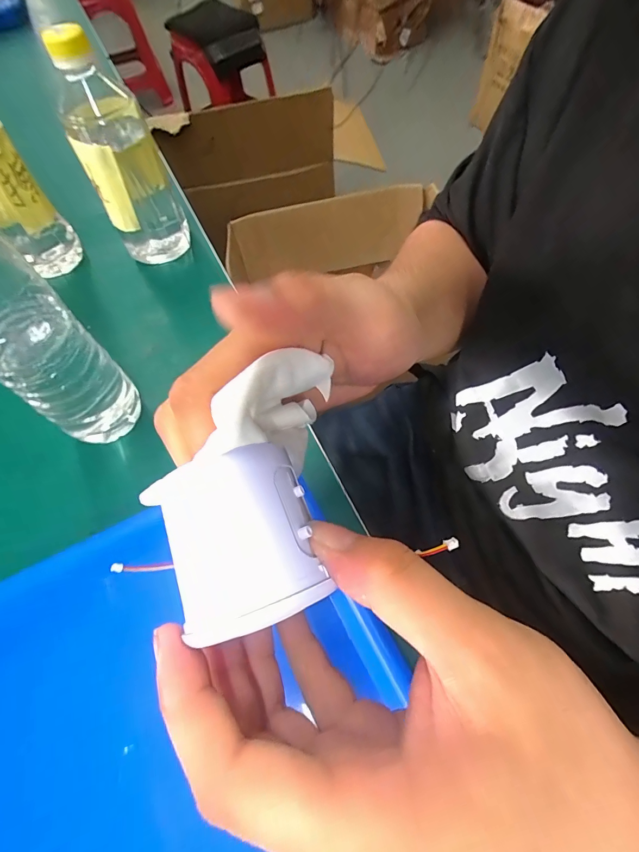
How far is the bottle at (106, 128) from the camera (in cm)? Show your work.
Endpoints: (54, 24), (172, 261)
Real size: about 24.8 cm
Size in the image = sqrt((172 - 54)^2 + (261 - 24)^2) = 265 px
Focal length: about 390 px
Depth = focal length * real size / size in the image = 390 * 24.8 / 265 = 36.5 cm
